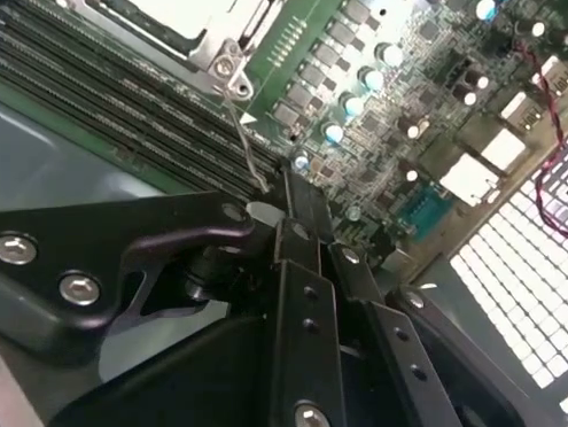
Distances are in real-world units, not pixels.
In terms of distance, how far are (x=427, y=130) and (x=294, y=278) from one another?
155mm

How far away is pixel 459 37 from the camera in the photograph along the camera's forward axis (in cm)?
20.6

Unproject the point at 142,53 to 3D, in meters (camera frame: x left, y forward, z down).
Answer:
(0.061, 0.195, -0.069)

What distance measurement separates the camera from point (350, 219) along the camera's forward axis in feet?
0.801

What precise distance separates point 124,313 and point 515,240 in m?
0.160

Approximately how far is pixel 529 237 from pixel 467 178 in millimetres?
37

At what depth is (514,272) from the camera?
18.1 centimetres

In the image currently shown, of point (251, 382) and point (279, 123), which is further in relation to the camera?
point (279, 123)

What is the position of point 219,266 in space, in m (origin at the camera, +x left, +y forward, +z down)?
(0.015, 0.108, 0.013)

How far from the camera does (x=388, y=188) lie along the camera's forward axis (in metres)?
0.237

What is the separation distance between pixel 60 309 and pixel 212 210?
0.049 m

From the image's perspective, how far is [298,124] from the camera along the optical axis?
21.7 cm

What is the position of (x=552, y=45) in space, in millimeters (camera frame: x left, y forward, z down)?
(-119, 206, -74)

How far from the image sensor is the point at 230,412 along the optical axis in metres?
0.066

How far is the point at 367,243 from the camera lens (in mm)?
251

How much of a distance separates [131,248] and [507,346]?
0.145m

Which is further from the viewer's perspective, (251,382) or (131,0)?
(131,0)

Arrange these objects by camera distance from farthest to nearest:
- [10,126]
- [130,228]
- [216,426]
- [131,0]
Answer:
[10,126] > [131,0] > [130,228] > [216,426]

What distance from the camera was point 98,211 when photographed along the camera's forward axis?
0.087 m

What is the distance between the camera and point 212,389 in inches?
2.69

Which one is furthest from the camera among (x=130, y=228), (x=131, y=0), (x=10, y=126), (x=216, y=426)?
(x=10, y=126)

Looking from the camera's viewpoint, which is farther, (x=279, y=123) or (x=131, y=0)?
(x=279, y=123)

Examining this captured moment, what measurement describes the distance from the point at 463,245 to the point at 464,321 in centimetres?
3.9
